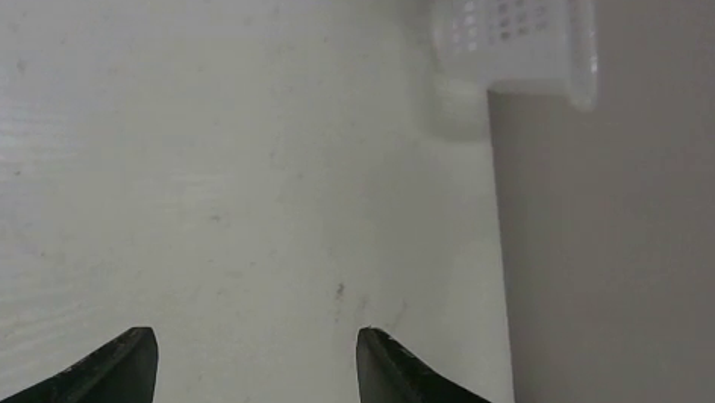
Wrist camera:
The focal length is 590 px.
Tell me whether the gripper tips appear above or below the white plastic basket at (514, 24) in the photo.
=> Below.
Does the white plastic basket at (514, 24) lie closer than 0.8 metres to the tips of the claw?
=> Yes.
